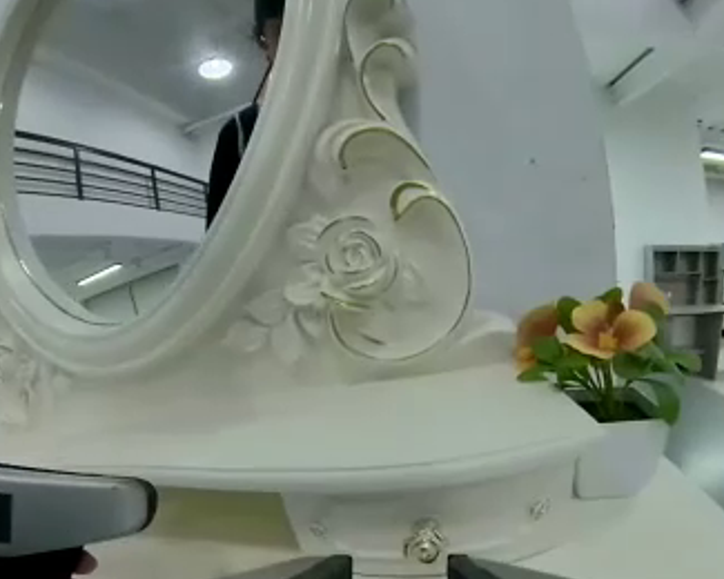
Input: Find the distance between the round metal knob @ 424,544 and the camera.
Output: ~140 mm
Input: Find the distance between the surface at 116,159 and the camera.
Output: ~3540 mm
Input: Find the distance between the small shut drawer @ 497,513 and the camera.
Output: ~137 mm
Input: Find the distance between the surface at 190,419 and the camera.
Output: ~263 mm
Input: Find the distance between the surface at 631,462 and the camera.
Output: ~159 mm
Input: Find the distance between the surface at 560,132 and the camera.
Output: ~272 mm
